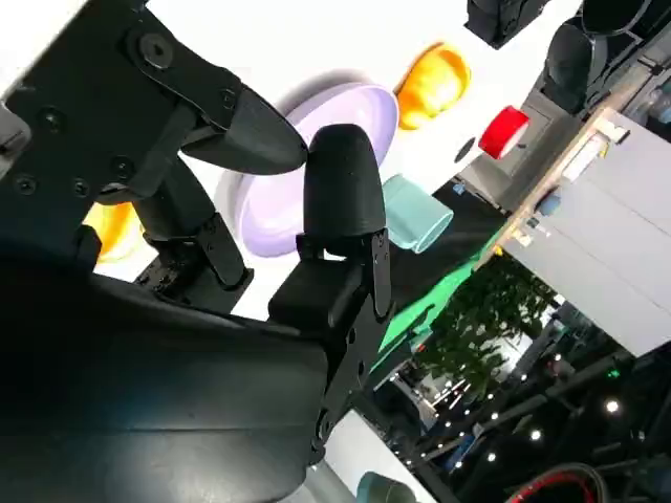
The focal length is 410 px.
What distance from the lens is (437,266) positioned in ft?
3.54

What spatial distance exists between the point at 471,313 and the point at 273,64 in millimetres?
4026

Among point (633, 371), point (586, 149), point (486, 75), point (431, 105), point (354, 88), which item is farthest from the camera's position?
point (633, 371)

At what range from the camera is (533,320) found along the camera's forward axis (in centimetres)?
386.7

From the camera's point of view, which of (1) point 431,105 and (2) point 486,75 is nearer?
(1) point 431,105

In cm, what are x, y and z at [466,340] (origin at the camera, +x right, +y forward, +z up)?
(128.8, 407.3, -83.9)

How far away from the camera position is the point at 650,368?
3836 mm

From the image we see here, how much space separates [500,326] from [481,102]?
3713mm

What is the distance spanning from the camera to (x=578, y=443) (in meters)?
4.08

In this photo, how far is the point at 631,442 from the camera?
3.74 m

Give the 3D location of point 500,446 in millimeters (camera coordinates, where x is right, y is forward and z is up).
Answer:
(1783, 4419, -2080)

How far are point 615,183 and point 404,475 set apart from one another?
1650mm

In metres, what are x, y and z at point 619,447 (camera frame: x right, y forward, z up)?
(2.649, 3.806, -1.806)

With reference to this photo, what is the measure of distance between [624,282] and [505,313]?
182.4cm

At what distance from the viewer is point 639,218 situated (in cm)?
191.9

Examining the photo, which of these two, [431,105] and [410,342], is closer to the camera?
[431,105]

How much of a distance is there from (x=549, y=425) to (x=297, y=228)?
4.77 metres

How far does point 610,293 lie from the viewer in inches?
87.70

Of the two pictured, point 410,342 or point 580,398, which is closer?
point 410,342

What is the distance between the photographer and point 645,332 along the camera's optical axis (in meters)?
2.21

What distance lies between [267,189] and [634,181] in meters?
2.08

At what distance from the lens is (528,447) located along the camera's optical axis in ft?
14.10

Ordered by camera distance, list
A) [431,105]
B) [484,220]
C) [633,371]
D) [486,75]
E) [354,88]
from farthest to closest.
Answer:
1. [633,371]
2. [484,220]
3. [486,75]
4. [431,105]
5. [354,88]
